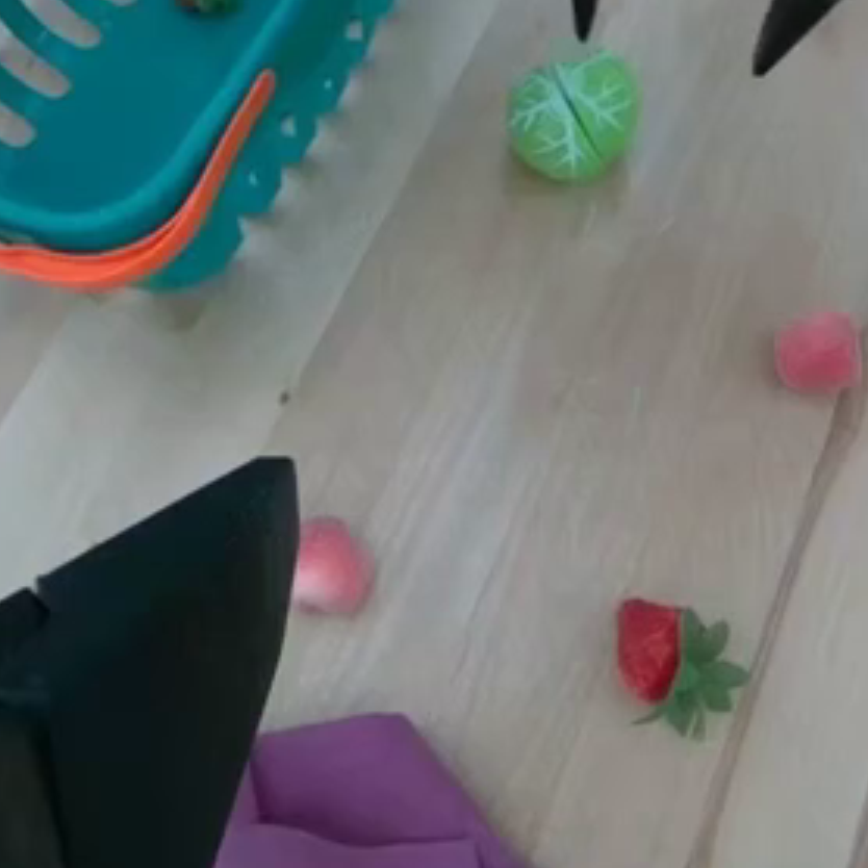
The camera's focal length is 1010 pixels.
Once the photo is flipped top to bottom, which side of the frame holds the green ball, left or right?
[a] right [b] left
[a]
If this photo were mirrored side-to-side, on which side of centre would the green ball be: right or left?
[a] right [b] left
[b]
